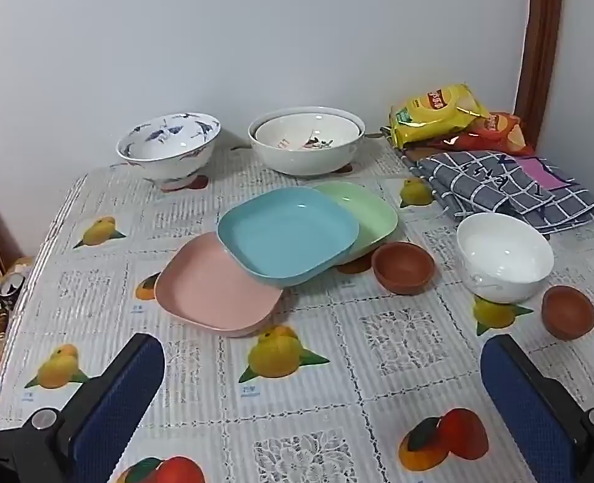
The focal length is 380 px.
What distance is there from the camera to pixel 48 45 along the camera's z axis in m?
0.52

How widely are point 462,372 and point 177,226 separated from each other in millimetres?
412

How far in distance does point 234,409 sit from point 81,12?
672 mm

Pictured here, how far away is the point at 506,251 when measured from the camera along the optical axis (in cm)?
41.9

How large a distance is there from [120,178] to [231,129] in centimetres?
23.2

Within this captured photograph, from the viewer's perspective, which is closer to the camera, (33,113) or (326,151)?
(326,151)

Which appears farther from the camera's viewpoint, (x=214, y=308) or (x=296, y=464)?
(x=214, y=308)

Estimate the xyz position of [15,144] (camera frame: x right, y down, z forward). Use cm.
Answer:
(-59.8, -19.5, 61.9)

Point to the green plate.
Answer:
(365, 212)

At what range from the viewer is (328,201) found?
0.45m

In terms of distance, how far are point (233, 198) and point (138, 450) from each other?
38.9 cm

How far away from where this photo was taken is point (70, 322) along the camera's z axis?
393mm

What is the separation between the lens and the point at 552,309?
1.163ft

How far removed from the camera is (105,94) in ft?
2.01

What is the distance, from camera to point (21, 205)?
2.307 ft

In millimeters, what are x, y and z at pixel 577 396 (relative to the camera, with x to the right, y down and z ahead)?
(280, 162, 285)

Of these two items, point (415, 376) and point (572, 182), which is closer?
point (415, 376)

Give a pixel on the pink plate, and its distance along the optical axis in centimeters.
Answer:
(215, 290), 42.3 centimeters

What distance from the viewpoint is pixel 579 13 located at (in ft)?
1.66
